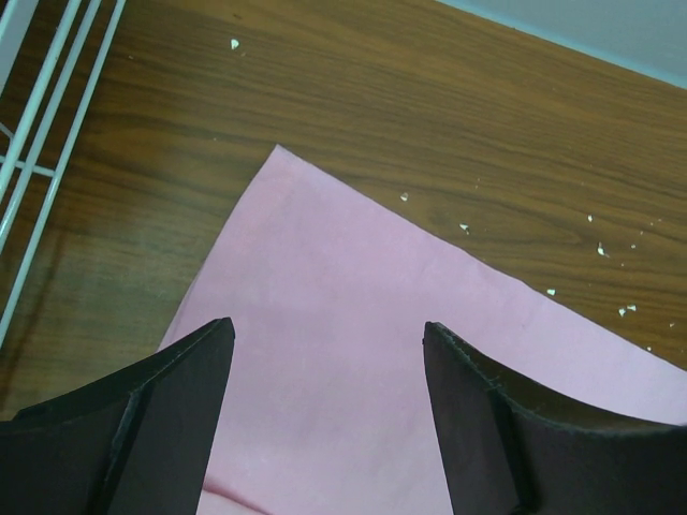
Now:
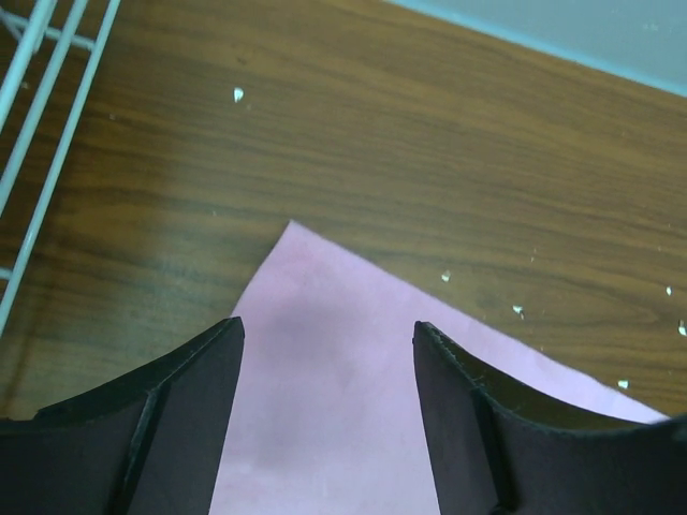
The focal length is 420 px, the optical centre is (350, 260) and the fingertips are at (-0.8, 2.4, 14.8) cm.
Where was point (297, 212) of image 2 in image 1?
[282, 139]
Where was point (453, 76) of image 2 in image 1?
[412, 36]
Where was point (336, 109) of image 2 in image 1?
[315, 59]
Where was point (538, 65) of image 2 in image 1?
[483, 30]
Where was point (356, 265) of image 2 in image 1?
[331, 183]
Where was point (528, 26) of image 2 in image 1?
out of view
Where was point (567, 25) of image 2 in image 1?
out of view
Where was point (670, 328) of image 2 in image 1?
[590, 249]
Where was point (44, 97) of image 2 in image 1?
[80, 42]
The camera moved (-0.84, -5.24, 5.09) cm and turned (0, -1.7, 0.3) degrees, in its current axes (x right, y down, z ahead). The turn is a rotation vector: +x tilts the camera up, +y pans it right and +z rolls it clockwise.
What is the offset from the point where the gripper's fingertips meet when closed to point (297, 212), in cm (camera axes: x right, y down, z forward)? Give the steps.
Match in image 1: (282, 139)
Lens distortion: small
Corrected for the turn = (282, 139) rotated by (0, 1.7, -0.3) degrees = (294, 140)
Disparity in y = 140 - 212 = -72 px
Pixels from centre = 140 - 260 = -120 px
Depth = (focal length * move down - pixels from centre * move ahead) / disparity = (420 * (-5.24) - (-120) * 5.09) / (-72) = (-2200.8 - (-610.8)) / (-72) = -1590 / (-72) = 22.1 cm
Right of the camera = (x - centre x) * depth / focal length = (297 - 350) * 22.1 / 420 = -2.8 cm
Down from the camera = (y - centre y) * depth / focal length = (212 - 260) * 22.1 / 420 = -2.5 cm
Offset = (right, down, depth) - fingertips = (-2.8, -2.5, 22.1) - (-0.8, 2.4, 14.8) = (-2.0, -4.9, 7.3) cm
Between the fingers? no
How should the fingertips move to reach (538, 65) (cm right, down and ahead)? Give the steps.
Match in image 1: (483, 30)
Lens distortion: small
Corrected for the turn = (483, 30) rotated by (0, 1.7, -0.3) degrees = (496, 27)
Disparity in x = 496 - 538 = -42 px
Pixels from centre = 496 - 350 = 146 px
Depth = (focal length * move right - pixels from centre * move ahead) / disparity = (420 * (-0.84) - 146 * 5.09) / (-42) = (-352.8 - 743.14) / (-42) = -1095.94 / (-42) = 26.1 cm
Right of the camera: about 11.9 cm
Down from the camera: about -12.3 cm
Offset = (right, down, depth) - fingertips = (11.9, -12.3, 26.1) - (-0.8, 2.4, 14.8) = (12.7, -14.7, 11.3) cm
Between the fingers? no
